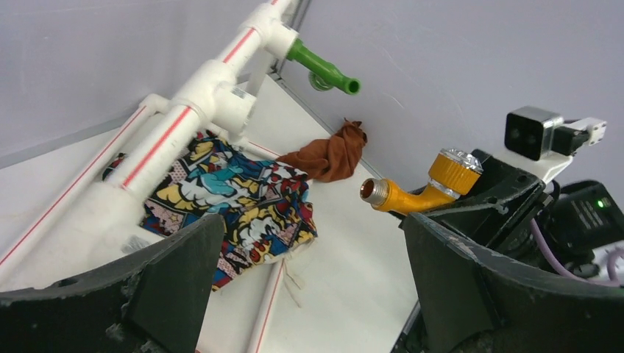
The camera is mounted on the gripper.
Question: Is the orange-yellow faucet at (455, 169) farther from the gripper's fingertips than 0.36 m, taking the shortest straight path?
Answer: no

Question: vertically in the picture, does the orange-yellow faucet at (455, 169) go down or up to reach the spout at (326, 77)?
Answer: up

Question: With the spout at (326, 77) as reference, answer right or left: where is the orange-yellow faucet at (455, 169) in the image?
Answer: right

